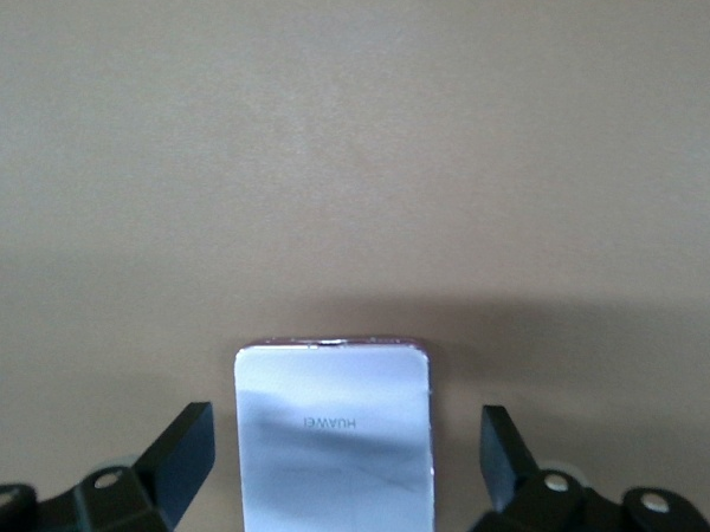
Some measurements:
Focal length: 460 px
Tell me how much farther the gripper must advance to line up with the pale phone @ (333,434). 0.008 metres more.
